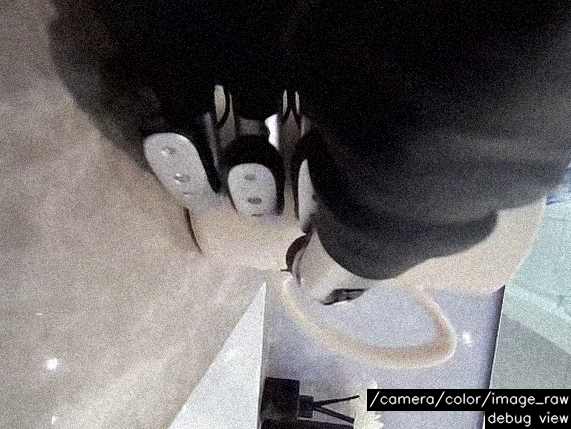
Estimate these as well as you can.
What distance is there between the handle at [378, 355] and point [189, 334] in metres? 0.136
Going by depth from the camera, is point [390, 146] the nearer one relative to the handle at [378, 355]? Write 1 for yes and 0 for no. 1
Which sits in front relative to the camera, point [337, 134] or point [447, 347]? point [337, 134]
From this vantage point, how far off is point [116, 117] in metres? 0.101
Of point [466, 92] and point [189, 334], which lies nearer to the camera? point [466, 92]
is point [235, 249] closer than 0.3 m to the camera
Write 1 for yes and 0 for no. 1
